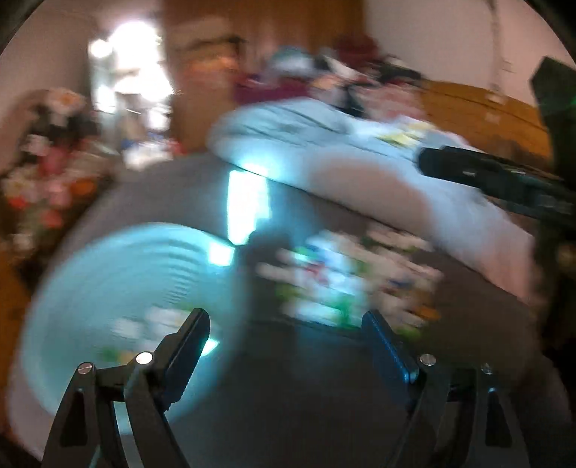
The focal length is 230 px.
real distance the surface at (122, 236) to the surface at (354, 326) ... 43 cm
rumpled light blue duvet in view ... Y
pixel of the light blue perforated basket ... (113, 290)
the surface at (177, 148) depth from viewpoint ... 159 cm
